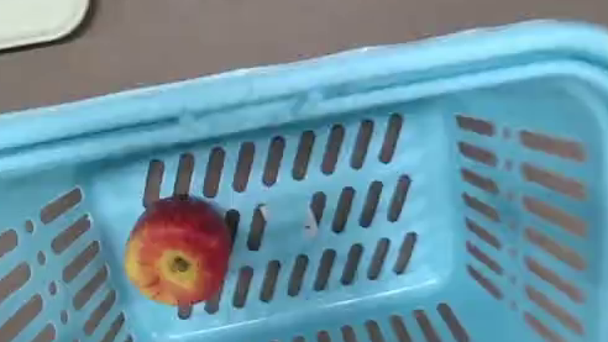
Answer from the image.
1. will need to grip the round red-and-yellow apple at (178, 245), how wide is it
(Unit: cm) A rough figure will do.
6cm
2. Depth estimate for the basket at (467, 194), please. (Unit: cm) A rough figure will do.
34cm
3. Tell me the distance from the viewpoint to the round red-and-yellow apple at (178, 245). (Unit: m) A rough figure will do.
0.29m
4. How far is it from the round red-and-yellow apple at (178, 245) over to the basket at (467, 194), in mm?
201mm
